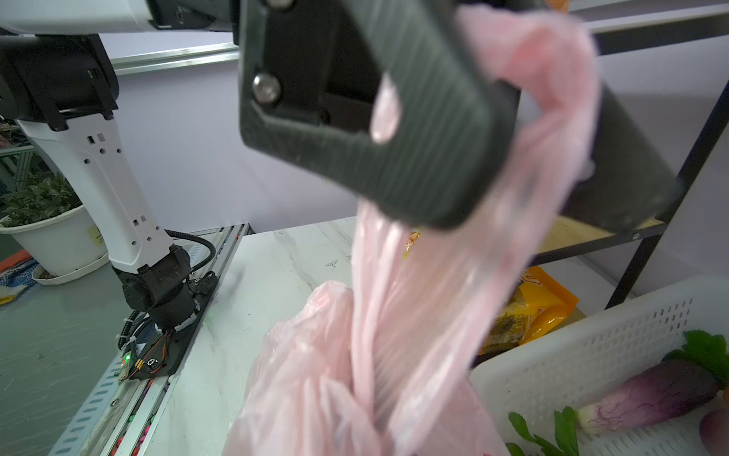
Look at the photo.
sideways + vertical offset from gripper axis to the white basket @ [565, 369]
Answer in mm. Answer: right: 214 millimeters, down: 158 millimeters
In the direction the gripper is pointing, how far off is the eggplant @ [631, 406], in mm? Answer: about 87 millimeters
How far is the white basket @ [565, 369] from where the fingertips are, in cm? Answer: about 28.7 centimeters
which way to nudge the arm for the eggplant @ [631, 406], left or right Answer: right
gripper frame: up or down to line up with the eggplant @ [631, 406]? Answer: down
